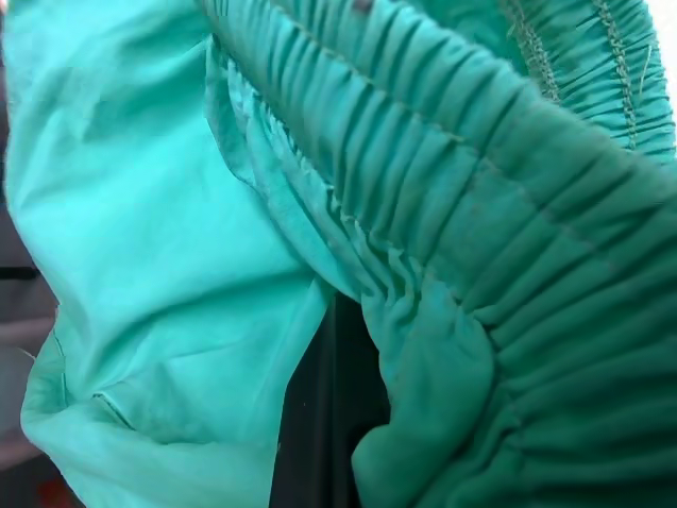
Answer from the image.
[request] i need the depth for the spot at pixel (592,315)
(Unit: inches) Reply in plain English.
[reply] Looks like 2.5 in.
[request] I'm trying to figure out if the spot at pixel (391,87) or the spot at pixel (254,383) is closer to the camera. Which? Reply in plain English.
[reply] The spot at pixel (391,87), it seems.
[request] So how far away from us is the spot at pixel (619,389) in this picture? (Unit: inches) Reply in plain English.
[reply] Close to 2.4 in.
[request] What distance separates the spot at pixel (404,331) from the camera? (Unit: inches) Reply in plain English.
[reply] I'd estimate 2.7 in.
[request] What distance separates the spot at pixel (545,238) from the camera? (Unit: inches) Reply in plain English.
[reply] It's 2.7 in away.
